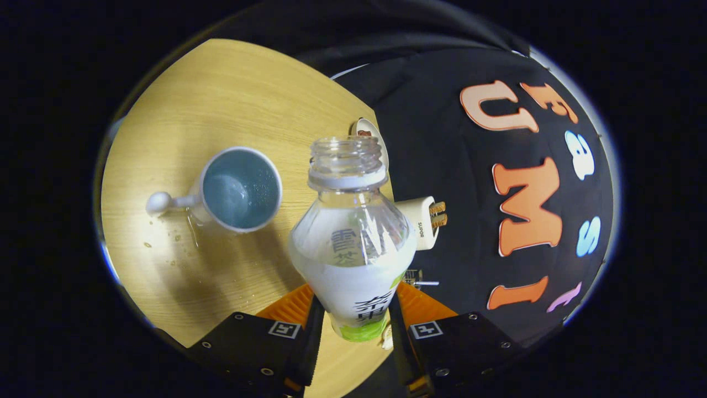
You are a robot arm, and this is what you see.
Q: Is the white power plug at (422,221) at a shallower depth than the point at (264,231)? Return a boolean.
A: False
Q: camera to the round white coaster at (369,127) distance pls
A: ~23.2 inches
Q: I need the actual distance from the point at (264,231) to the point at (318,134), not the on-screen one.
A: ~11.1 inches
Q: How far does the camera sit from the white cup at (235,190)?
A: ~7.9 inches
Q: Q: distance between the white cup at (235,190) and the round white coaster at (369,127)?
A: ~20.9 inches
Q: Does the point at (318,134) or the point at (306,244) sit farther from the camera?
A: The point at (318,134)
